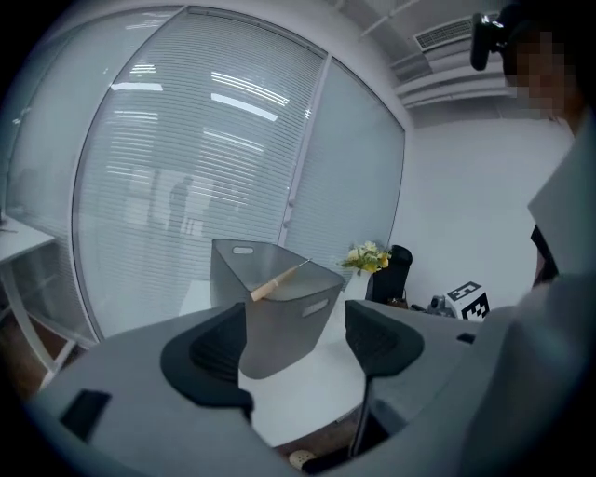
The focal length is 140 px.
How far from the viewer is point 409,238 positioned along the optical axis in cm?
114.4

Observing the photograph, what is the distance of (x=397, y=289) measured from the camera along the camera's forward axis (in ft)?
3.75

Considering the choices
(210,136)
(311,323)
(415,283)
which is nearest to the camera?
(311,323)

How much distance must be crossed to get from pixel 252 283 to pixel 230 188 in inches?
16.27

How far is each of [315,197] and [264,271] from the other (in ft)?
1.58

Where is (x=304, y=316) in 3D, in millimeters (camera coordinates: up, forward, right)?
(-146, 232, 14)

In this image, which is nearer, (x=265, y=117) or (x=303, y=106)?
(x=265, y=117)

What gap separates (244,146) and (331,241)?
72.4 cm

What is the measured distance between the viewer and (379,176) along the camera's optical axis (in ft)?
3.36

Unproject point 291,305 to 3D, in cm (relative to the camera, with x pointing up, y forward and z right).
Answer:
(-10.5, 19.9, -0.8)

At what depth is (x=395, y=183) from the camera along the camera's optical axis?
3.832 feet

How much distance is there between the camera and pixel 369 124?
87.7 centimetres

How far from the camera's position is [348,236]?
96.1 cm

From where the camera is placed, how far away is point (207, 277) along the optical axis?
1.906 feet

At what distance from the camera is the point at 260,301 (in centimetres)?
18.0

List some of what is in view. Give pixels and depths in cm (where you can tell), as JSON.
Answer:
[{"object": "wooden clothes hanger", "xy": [277, 279]}, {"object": "grey plastic container", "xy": [280, 312], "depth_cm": 18.9}]

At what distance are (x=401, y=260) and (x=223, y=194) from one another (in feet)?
4.78
